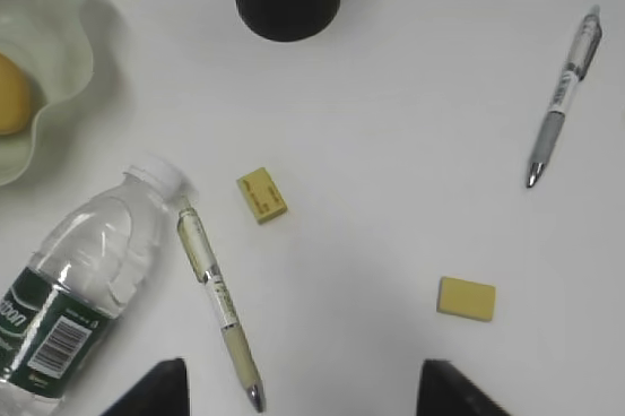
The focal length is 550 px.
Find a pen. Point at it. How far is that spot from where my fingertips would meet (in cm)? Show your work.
Where the fingertips would meet: at (298, 396), depth: about 12.0 cm
Pen: at (191, 231), depth: about 36.0 cm
Forward = object depth - fingertip depth = 36.0 - 12.0 = 24.0 cm
Right of the fingertips: about -6.5 cm
Down from the fingertips: about -4.4 cm
Straight-line distance = sqrt(forward^2 + right^2 + down^2) = sqrt(24.0^2 + (-6.5)^2 + (-4.4)^2) = 25.3 cm
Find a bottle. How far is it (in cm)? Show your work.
Location: (10, 375)
Edge pixels: (29, 261), (113, 322)
Size in pixels = sqrt((113 - 29)^2 + (322 - 261)^2) = 104 px
True size: about 5.7 cm
Distance from the camera = focal length * true size / size in pixels = 550 * 5.7 / 104 = 30.1 cm
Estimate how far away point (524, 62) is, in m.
0.39
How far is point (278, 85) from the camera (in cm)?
39.2
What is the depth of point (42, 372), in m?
0.30
